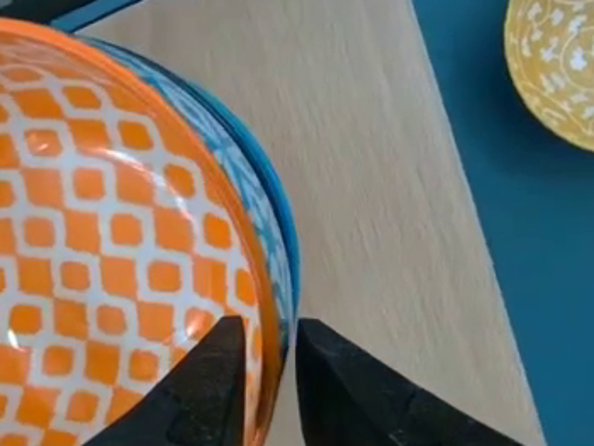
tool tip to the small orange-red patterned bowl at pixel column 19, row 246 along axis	5.0 cm
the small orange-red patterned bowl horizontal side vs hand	left
